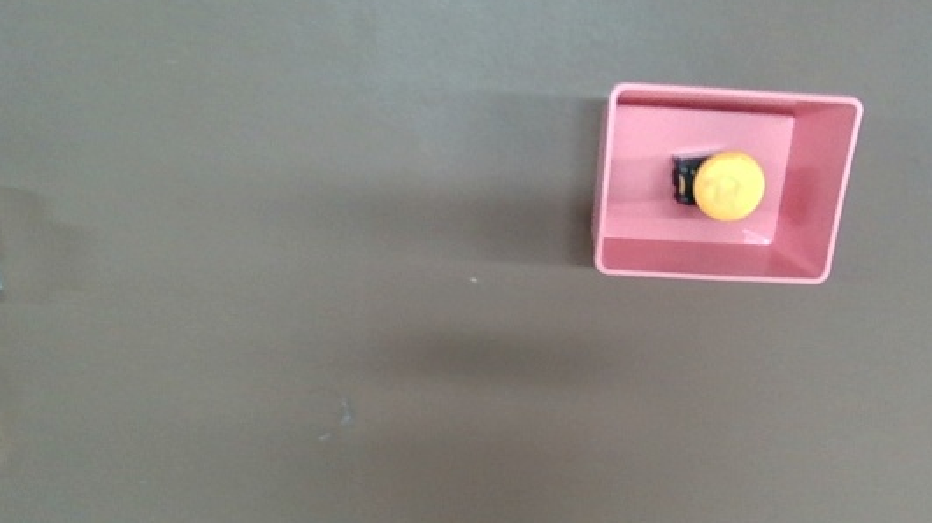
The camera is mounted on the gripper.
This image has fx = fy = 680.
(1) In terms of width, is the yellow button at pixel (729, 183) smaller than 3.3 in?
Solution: yes
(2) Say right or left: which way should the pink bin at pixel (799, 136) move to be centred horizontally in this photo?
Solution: left
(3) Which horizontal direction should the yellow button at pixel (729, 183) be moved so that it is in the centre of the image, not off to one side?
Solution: left
